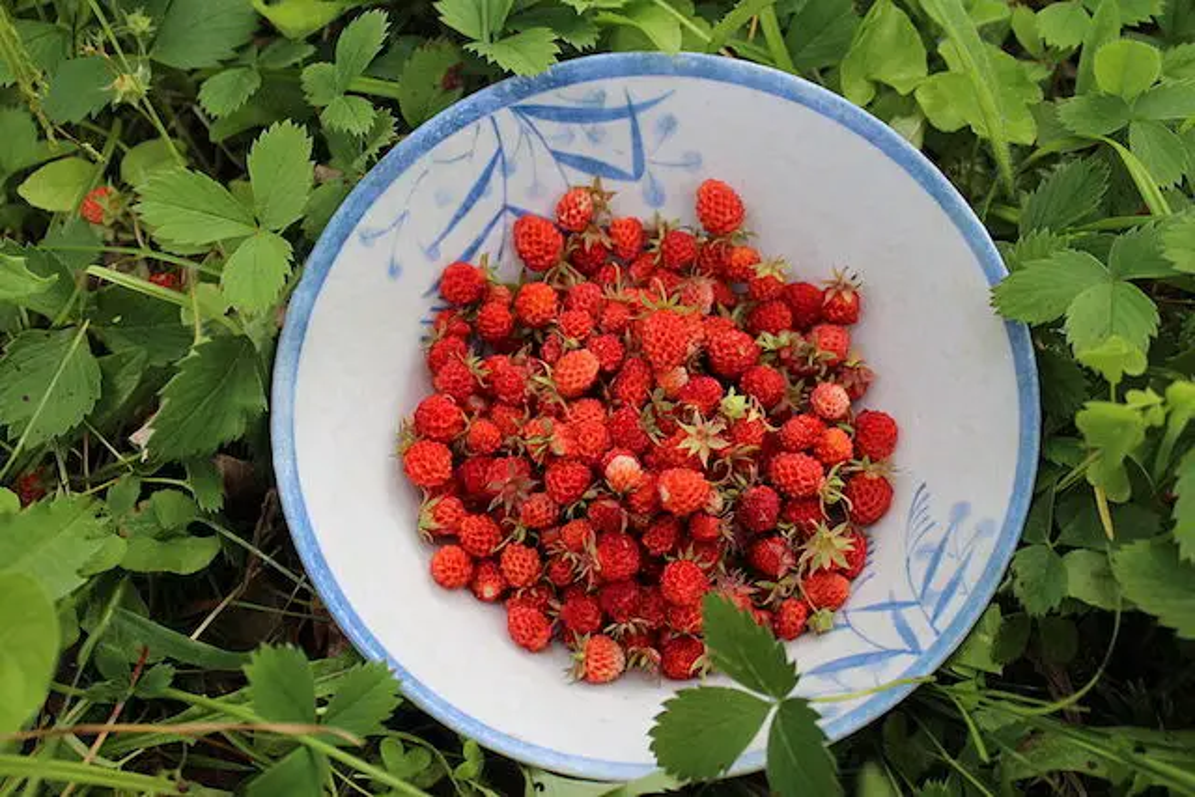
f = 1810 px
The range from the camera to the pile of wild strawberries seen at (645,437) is 44.2 cm.
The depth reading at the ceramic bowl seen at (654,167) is 46.2 cm.
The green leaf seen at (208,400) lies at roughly 44.1 cm from the camera.
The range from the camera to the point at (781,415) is 45.3 cm.
